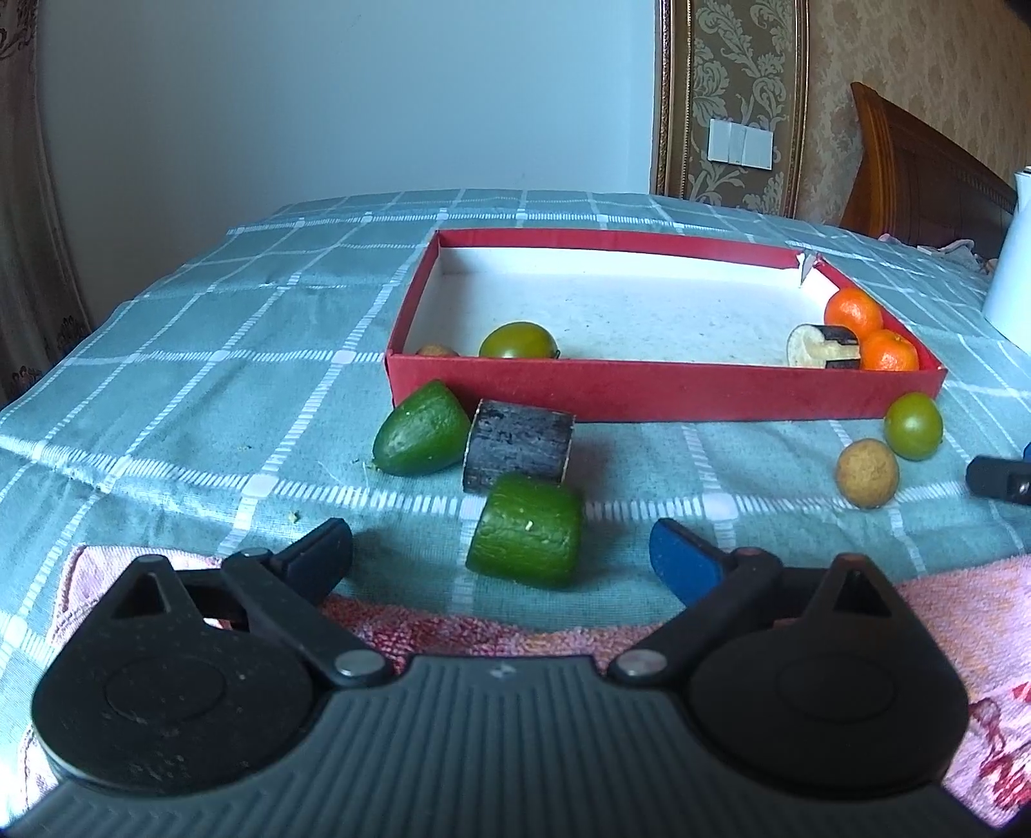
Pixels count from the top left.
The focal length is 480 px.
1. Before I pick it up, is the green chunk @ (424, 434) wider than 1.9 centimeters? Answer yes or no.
Yes
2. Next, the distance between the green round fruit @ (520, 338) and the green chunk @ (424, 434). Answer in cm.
Roughly 6.2 centimeters
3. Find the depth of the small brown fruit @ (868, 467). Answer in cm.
Roughly 15.1 centimeters
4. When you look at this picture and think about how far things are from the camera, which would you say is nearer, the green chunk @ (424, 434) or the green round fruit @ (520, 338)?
The green chunk
